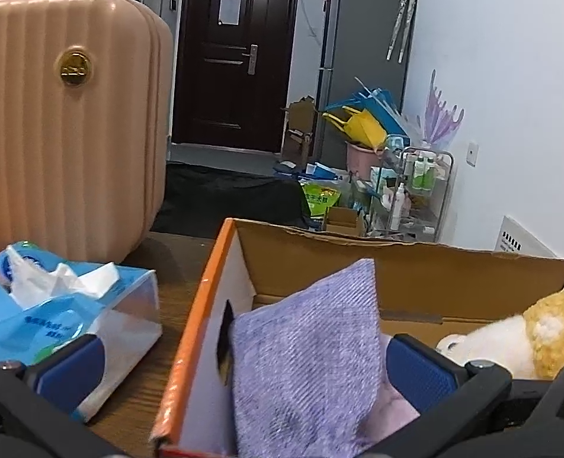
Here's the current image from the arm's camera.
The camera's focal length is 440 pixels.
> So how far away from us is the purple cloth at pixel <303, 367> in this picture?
7.7 inches
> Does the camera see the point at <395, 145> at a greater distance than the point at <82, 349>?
Yes
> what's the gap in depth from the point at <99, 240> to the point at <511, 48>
40.6 inches
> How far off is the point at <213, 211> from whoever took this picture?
45.5 inches
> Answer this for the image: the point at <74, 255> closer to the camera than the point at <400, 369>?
No
